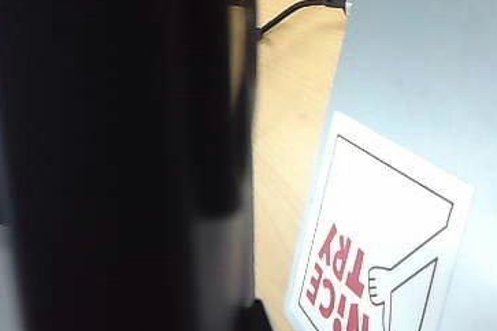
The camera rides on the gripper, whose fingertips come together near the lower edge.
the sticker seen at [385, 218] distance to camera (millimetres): 217
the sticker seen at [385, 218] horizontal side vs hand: right
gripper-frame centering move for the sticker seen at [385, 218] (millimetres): 44 to the right and 71 down
